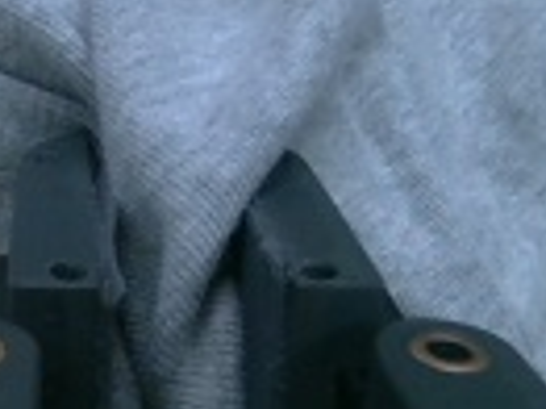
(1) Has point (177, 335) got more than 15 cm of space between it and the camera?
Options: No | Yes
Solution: No
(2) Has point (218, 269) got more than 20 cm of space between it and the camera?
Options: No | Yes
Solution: No
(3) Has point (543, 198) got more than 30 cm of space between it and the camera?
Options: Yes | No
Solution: No
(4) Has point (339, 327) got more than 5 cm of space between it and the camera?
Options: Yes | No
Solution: Yes
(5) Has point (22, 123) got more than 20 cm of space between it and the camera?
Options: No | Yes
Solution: No
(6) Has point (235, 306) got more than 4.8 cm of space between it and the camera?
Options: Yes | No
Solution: Yes
